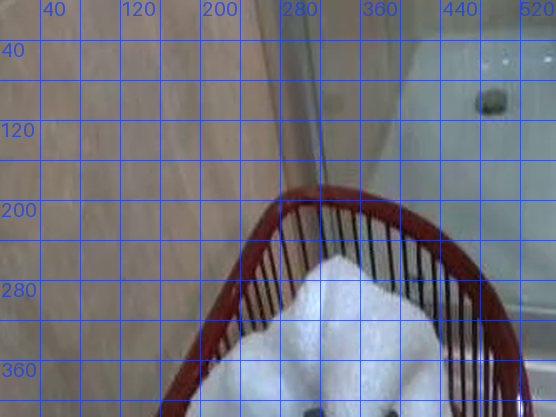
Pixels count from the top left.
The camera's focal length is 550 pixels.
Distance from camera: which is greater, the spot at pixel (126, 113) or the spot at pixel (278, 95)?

the spot at pixel (278, 95)

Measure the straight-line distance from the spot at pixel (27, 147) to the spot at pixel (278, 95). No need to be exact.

29 centimeters

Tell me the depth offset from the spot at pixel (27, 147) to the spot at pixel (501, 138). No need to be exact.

21 centimeters

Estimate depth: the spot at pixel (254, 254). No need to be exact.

41 centimeters

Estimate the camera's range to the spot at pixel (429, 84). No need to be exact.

50 centimeters

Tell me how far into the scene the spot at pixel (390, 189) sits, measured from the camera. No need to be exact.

56 centimeters

